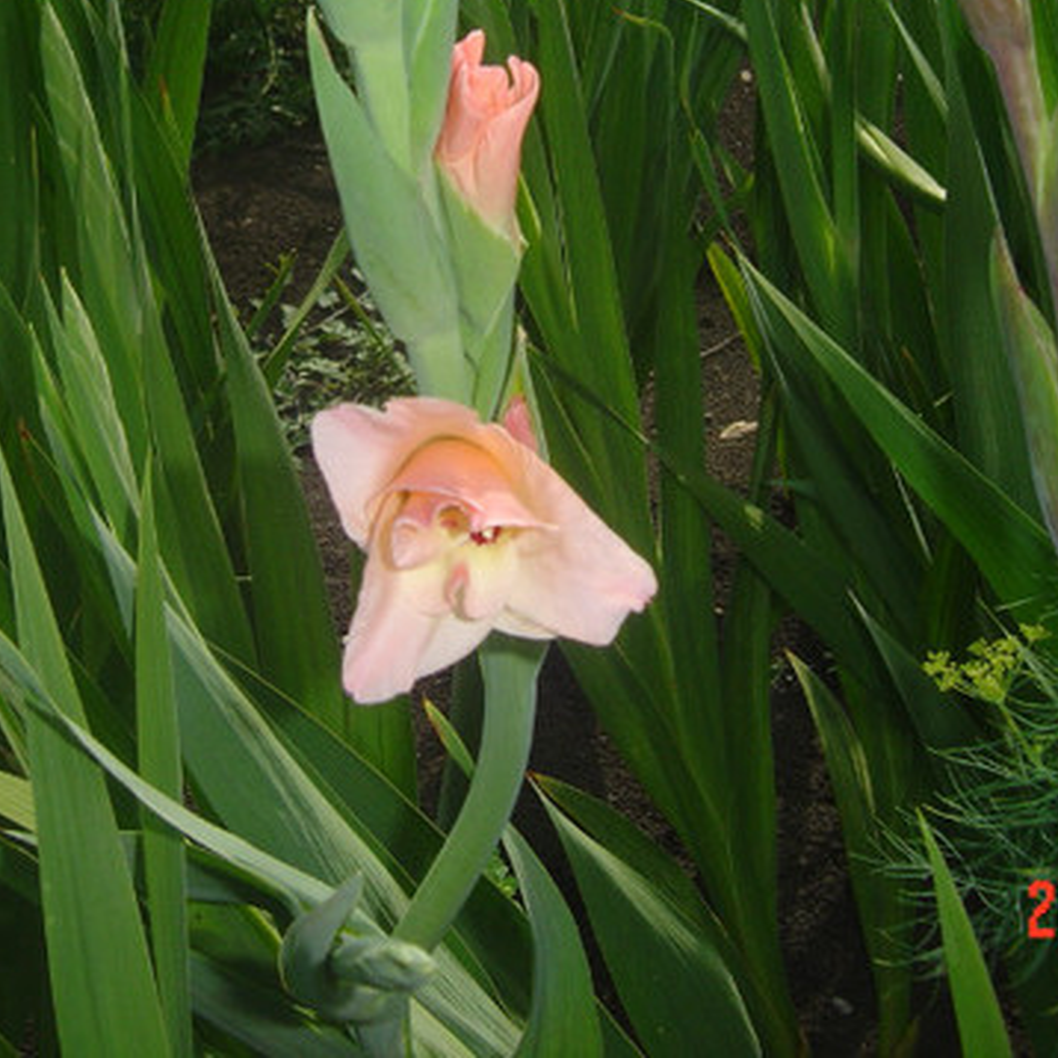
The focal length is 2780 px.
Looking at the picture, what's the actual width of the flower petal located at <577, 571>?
I'd estimate 44 mm.

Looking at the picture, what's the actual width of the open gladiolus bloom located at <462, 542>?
I'd estimate 85 mm.

